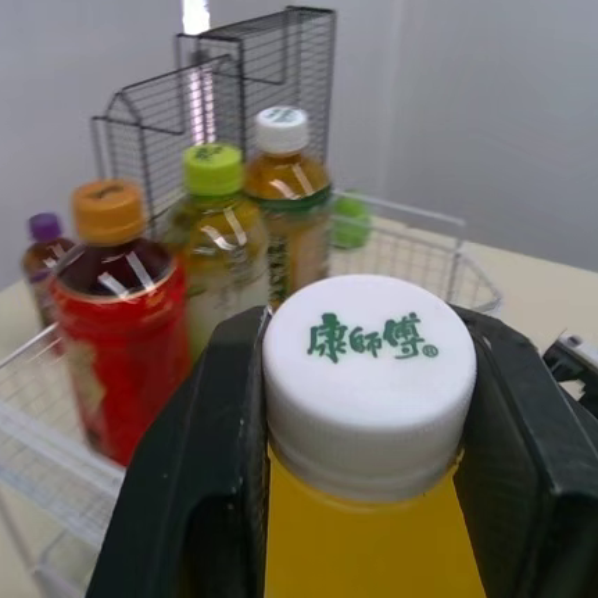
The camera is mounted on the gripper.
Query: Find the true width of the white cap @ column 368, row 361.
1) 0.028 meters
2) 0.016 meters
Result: 1)
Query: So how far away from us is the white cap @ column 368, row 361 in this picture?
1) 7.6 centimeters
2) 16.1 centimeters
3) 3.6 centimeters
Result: 1)
